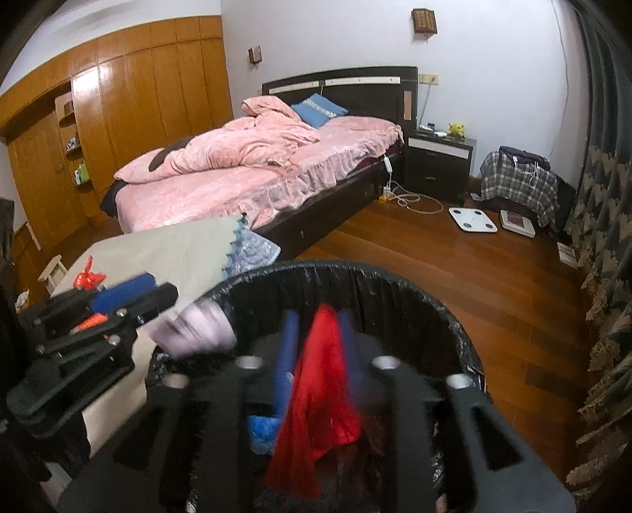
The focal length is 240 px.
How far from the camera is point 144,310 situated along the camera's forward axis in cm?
11.7

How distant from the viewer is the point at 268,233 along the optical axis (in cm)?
98.3

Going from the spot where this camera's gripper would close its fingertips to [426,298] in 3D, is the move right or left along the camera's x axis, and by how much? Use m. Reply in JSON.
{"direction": "right", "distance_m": 0.126}

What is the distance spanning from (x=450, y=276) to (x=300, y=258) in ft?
2.403

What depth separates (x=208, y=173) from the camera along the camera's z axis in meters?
1.058

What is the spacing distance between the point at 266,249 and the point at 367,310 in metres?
0.354

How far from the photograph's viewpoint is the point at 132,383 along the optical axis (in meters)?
0.206

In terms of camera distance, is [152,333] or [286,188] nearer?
[152,333]

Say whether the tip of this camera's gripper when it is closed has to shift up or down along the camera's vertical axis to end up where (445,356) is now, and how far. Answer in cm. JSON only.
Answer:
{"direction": "down", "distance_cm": 6.7}

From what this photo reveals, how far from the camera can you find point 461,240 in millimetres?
1197

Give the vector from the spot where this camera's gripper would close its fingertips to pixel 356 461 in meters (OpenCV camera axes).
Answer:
(0.040, 0.177, 0.055)

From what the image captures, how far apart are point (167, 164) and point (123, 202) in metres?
0.350

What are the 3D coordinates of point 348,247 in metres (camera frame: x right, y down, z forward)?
(0.160, -0.059, 1.248)

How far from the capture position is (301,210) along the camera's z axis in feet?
3.585

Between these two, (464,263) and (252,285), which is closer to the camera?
(252,285)

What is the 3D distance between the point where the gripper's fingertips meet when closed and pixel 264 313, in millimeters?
231

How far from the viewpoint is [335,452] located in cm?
20.6

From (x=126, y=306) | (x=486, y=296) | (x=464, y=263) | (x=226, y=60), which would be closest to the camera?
(x=126, y=306)

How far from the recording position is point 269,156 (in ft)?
3.390

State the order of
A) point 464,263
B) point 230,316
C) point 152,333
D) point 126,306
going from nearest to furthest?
1. point 126,306
2. point 152,333
3. point 230,316
4. point 464,263

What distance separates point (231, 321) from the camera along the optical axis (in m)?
0.305

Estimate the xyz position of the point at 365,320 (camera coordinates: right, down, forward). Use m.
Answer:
(0.067, 0.086, 0.325)

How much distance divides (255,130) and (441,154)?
3.997 ft

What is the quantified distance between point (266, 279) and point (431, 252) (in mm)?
1054

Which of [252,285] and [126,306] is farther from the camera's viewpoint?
[252,285]

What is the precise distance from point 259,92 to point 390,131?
2.043 meters

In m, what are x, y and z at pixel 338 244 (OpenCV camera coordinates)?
(0.111, -0.077, 1.275)
